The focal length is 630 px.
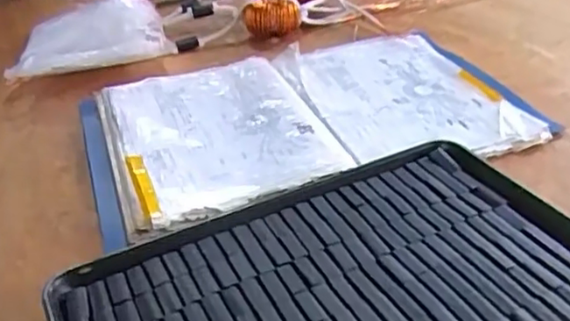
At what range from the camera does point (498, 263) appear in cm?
49.0

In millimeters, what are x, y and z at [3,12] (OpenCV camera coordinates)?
(-508, -267, 1142)

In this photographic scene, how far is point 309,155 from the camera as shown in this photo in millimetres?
615

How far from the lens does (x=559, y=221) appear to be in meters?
0.530

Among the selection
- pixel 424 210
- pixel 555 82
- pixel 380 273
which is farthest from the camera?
pixel 555 82

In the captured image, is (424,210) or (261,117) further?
(261,117)

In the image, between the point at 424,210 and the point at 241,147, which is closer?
the point at 424,210

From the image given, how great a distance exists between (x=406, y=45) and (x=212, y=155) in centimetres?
36.1

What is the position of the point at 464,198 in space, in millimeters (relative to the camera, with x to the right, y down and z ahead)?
(159, 34, 555)

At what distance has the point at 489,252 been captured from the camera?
500mm

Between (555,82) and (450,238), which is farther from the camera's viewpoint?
(555,82)

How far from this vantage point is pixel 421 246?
1.658ft

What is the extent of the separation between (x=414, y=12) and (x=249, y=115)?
0.432 meters

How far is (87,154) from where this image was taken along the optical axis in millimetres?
685

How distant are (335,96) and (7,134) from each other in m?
0.387

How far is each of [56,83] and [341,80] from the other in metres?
0.384

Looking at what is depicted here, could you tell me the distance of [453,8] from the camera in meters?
1.032

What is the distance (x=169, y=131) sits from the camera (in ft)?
2.252

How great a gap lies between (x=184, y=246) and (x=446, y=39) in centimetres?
52.4

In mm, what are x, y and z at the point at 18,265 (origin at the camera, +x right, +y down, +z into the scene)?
(-223, 87, 541)

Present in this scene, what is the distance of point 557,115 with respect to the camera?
2.313 ft

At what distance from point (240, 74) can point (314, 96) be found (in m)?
0.103

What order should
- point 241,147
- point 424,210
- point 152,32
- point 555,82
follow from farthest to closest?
point 152,32 → point 555,82 → point 241,147 → point 424,210
